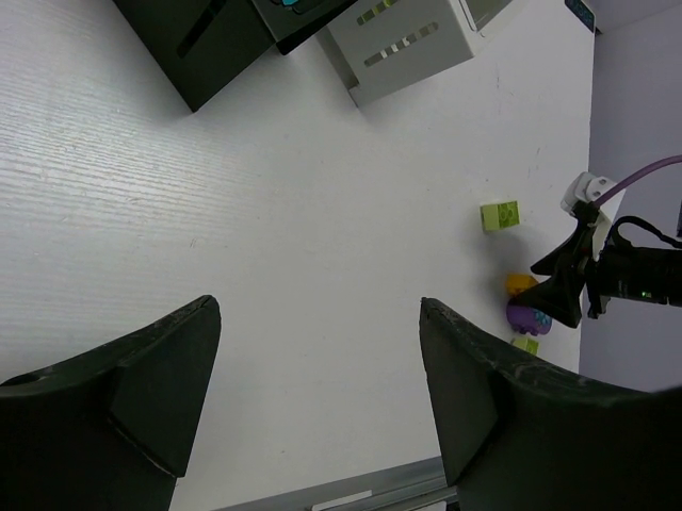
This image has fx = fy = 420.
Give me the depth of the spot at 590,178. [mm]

413

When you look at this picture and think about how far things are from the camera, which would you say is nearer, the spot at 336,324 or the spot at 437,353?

spot at 437,353

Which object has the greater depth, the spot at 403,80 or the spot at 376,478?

spot at 376,478

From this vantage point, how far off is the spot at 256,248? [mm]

340

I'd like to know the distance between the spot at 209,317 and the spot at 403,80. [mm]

287

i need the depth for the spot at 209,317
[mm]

137

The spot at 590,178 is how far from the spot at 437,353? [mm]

383

